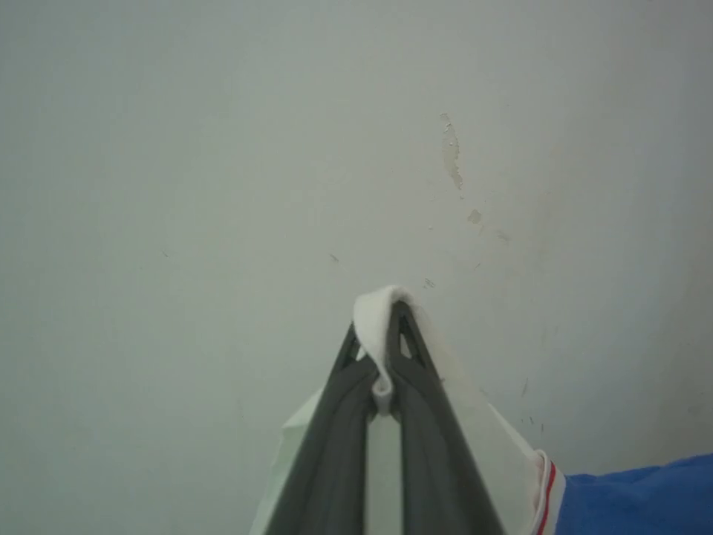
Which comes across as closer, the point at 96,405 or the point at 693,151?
the point at 693,151

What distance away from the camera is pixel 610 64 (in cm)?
40.2

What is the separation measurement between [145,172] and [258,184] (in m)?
0.129

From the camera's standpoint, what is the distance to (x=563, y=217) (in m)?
0.442

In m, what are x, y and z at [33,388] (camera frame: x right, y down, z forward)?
(-0.417, 0.156, 0.503)

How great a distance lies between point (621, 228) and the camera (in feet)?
1.447

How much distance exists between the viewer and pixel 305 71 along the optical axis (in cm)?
42.0

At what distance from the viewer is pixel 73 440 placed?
51.7 centimetres

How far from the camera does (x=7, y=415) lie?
51.3cm

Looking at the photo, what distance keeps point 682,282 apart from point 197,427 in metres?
0.679

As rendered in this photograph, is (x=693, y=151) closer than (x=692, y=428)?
Yes

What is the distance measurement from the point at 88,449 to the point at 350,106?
565 millimetres

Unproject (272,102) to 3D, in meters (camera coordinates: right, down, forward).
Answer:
(-0.096, -0.191, 0.428)

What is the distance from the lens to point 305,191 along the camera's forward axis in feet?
1.470

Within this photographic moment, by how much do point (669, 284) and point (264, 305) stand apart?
1.767ft

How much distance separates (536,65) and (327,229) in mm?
320

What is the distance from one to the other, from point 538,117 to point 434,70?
0.139 meters

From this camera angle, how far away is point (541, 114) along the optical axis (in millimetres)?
419

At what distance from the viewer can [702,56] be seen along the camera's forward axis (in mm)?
393

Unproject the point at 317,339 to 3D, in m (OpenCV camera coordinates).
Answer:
(-0.050, 0.092, 0.480)

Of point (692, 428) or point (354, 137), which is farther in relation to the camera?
point (692, 428)
